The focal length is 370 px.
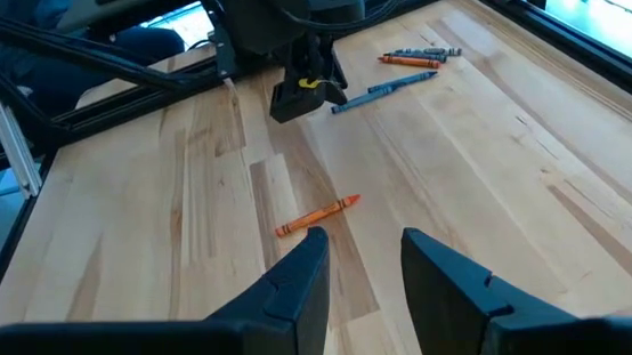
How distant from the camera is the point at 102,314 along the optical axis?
37.3 cm

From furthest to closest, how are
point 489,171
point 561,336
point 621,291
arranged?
point 489,171, point 621,291, point 561,336

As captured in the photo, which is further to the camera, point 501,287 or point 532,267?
point 532,267

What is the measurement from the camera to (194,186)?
46.3 centimetres

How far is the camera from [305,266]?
0.257 ft

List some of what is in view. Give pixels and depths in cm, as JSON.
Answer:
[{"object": "lone orange crayon", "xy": [318, 214], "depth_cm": 37.3}]

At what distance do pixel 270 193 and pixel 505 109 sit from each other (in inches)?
10.90

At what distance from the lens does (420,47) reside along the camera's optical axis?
52.6cm

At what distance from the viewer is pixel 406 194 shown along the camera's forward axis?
1.183ft

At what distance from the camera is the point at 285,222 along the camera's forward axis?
384 mm

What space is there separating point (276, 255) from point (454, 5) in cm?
48.9

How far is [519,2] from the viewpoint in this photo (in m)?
0.505

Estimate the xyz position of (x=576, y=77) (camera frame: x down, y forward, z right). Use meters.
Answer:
(-0.113, 0.398, 0.292)

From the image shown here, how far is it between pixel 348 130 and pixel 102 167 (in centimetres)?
36.9

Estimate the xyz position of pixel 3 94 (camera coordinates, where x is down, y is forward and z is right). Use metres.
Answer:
(-0.120, 0.554, -0.449)

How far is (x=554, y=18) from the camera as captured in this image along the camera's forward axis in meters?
0.450

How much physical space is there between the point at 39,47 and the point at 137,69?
0.121 m

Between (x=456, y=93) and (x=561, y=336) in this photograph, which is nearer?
(x=561, y=336)
